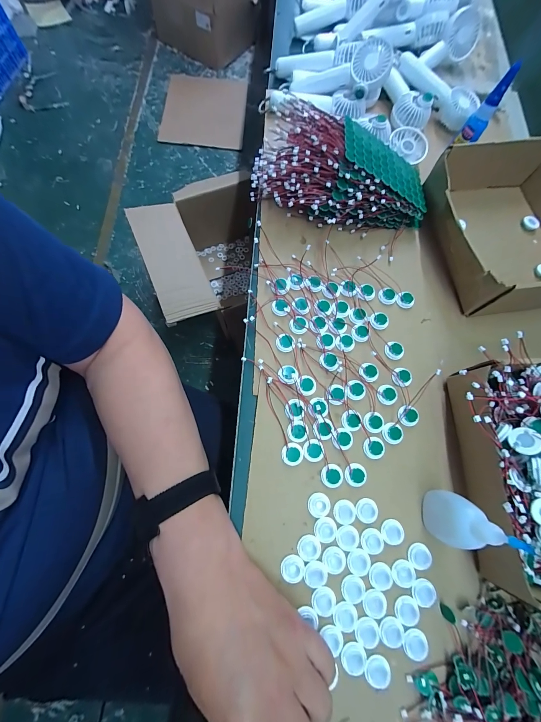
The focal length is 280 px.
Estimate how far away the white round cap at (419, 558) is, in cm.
27.8
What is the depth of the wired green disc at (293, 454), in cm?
29.7
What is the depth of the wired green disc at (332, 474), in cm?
29.3
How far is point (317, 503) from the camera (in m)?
0.284
